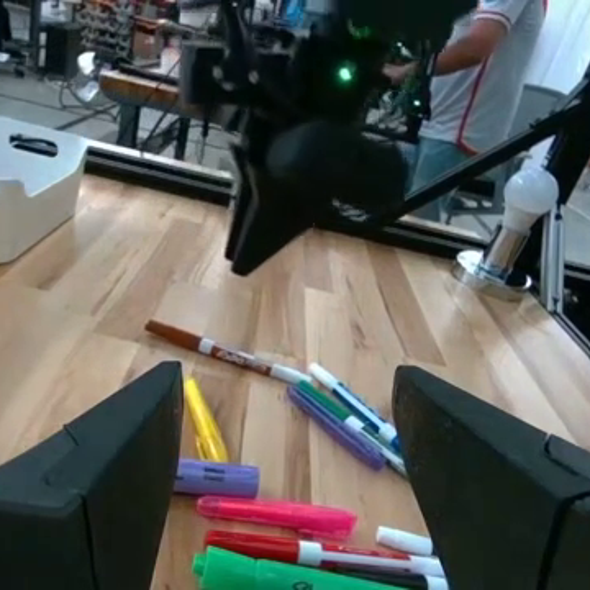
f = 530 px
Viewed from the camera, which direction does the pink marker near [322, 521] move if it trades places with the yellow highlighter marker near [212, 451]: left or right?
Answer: left
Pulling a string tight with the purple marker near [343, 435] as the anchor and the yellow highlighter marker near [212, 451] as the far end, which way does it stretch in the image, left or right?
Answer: left
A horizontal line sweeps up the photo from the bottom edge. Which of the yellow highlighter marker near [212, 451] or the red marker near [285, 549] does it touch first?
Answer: the red marker
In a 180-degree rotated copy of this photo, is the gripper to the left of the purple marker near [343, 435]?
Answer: no
